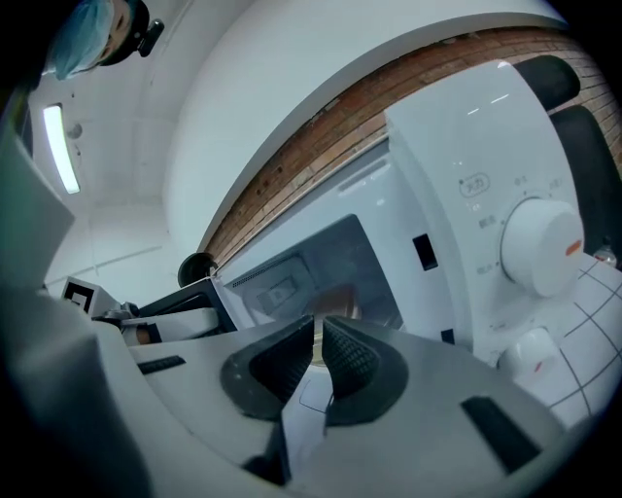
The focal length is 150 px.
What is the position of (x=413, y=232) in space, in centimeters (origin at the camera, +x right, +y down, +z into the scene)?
(6.3, -0.8, 8.2)

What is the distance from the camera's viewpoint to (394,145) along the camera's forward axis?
0.210 feet

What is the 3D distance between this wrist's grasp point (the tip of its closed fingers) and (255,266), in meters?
0.10

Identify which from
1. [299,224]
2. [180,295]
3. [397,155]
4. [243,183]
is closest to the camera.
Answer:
[397,155]

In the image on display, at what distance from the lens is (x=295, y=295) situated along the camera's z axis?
1.399 ft

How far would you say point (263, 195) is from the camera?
30.42 inches

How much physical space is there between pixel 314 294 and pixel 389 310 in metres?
0.27

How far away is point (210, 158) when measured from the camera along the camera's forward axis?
29.78 inches

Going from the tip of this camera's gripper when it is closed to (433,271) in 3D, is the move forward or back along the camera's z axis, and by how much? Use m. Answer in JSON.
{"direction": "back", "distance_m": 0.026}

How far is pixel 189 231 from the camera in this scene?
1283 millimetres

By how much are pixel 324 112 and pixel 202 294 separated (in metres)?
0.74

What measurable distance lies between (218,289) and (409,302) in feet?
1.01

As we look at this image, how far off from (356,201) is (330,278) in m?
0.38

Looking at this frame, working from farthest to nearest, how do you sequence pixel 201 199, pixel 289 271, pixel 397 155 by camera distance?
pixel 201 199
pixel 289 271
pixel 397 155

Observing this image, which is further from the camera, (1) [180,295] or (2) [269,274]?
(2) [269,274]

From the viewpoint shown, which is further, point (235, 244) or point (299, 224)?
point (235, 244)

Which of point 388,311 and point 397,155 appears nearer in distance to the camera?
point 397,155

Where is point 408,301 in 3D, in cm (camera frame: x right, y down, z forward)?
(7.0, 4.1, 9.4)

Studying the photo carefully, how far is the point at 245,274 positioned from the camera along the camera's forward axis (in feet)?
0.69

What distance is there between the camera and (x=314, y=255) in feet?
1.52

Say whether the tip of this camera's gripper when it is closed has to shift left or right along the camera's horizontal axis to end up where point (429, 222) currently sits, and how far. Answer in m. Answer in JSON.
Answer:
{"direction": "right", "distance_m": 0.075}

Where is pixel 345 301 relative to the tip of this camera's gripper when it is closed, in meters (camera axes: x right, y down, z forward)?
(0.059, 0.039, 0.126)

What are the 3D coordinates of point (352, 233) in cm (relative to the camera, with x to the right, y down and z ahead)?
(10.3, -3.2, 38.4)

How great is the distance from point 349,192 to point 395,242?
0.151 feet

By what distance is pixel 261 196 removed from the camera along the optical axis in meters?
0.78

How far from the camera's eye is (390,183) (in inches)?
3.20

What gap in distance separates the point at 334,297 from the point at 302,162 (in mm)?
582
